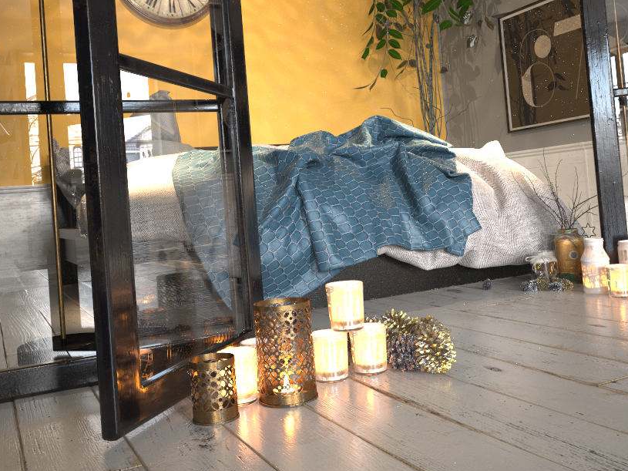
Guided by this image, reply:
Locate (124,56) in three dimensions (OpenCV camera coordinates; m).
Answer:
(-0.35, -0.33, 1.23)

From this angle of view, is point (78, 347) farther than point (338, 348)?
Yes

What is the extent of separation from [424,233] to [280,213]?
0.56 m

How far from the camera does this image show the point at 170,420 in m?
1.29

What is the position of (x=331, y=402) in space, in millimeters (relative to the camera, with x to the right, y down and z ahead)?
(33, 309, 1300)

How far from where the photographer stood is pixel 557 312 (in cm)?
198

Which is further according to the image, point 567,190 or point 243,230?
point 567,190

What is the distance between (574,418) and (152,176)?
0.85 metres

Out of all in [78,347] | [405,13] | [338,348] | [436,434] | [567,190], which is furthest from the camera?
[405,13]

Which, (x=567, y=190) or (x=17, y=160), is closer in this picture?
(x=17, y=160)

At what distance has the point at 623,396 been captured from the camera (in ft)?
3.93

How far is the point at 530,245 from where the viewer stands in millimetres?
2572

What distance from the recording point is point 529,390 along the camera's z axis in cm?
128

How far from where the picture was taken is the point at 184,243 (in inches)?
55.8

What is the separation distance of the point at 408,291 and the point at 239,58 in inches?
47.4

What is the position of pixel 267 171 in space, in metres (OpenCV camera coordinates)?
(-0.16, -0.22, 2.34)

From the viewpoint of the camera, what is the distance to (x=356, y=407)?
1.27m

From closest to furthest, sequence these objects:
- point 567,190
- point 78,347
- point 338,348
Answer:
point 338,348, point 78,347, point 567,190

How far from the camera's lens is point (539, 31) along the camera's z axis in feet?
14.0

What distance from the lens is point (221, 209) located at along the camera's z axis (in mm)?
1583

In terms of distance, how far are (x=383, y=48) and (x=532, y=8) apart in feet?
3.77

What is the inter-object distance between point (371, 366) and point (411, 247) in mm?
991

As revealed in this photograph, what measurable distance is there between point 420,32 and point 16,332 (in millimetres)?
3718
